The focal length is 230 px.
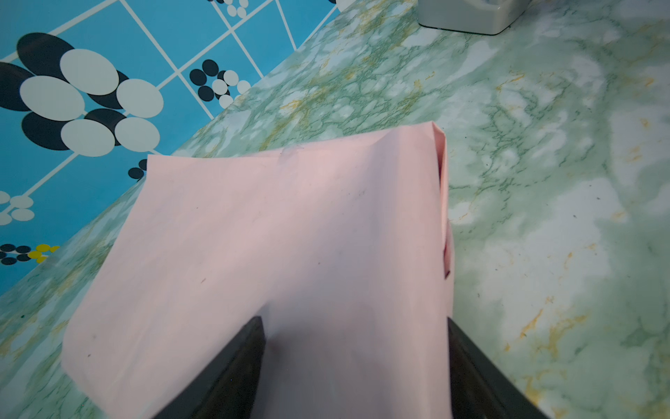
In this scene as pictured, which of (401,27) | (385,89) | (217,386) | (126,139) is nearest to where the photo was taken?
(217,386)

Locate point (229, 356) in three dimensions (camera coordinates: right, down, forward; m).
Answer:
(-0.037, 0.046, 0.071)

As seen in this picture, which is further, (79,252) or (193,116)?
(193,116)

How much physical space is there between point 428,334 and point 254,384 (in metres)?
0.068

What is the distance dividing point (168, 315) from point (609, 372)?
0.209 meters

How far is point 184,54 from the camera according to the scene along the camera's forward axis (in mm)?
377

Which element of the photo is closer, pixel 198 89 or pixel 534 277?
pixel 534 277

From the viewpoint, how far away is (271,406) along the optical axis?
8.2cm

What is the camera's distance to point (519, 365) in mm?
118

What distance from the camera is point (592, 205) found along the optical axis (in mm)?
142

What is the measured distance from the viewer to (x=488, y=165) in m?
0.179

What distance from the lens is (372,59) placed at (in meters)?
0.317

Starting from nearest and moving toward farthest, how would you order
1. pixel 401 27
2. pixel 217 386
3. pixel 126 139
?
1. pixel 217 386
2. pixel 401 27
3. pixel 126 139

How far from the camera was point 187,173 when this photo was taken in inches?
6.39

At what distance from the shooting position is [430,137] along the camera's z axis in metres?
0.109

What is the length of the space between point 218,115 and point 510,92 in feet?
1.501

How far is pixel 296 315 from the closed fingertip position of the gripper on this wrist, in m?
0.021

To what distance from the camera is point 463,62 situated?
0.248m

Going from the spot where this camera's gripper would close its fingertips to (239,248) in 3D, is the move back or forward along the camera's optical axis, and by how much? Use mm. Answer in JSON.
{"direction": "forward", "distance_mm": 30}

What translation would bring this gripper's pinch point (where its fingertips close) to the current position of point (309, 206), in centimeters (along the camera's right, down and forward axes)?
(-2.0, -4.5, 2.6)

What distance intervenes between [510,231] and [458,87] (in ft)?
0.482

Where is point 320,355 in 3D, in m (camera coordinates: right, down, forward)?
(-0.010, 0.052, 0.081)

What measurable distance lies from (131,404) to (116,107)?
0.427 meters

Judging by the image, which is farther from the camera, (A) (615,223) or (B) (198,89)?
(B) (198,89)

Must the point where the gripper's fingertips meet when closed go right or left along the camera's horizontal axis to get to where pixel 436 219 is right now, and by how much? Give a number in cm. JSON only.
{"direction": "right", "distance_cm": 3.4}

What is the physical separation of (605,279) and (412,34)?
0.311 meters

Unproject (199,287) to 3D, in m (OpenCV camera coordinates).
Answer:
(-0.076, 0.044, 0.119)
